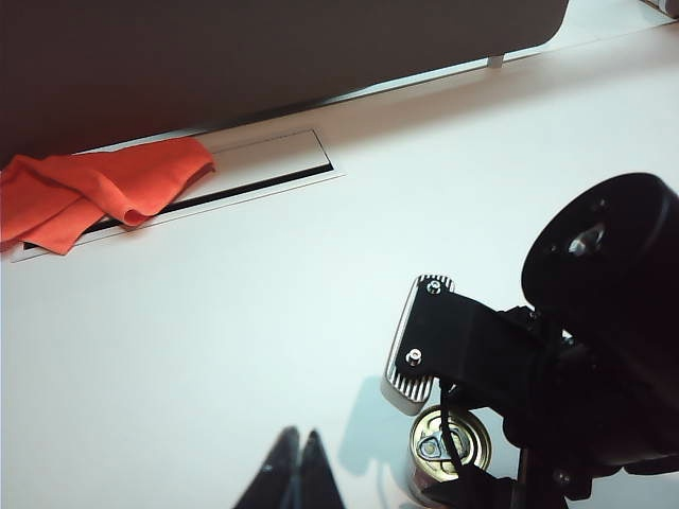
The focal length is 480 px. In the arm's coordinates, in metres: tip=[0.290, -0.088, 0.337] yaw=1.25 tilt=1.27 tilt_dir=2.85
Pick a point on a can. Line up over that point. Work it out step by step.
Can: at (432, 467)
Going straight down, the gripper lands: below the image
Error right in the image ≈ 0.048 m
Error up in the image ≈ 0.083 m
Image right, in the arm's axes = (cos(yaw), sin(yaw)) = (cos(1.25), sin(1.25)) = (0.315, 0.949)
Image up, in the arm's axes = (-sin(yaw), cos(yaw)) = (-0.949, 0.315)
Move = error right · image right + error up · image up = 0.048 · (0.315, 0.949) + 0.083 · (-0.949, 0.315) = (-0.064, 0.072) m
Goal = tip + move = (0.290, -0.088) + (-0.064, 0.072) = (0.226, -0.016) m
Length of the move = √((-0.064)² + 0.072²) = 0.096 m
Already lined up (within 0.02 m)? 0.096 ≥ 0.02, so no
